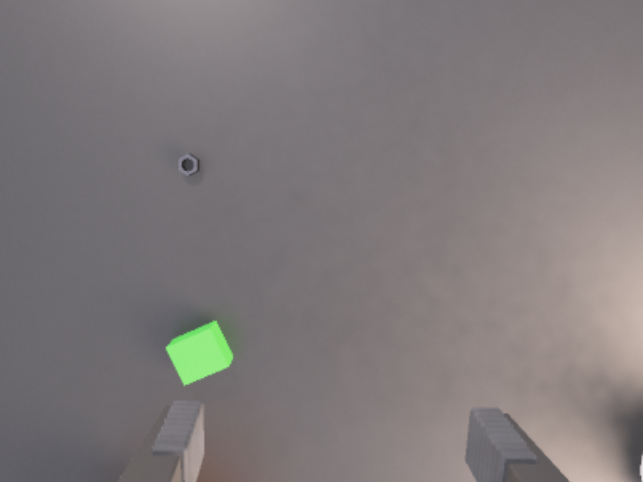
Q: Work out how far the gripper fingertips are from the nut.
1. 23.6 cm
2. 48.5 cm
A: 1
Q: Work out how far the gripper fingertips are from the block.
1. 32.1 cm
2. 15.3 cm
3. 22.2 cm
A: 3
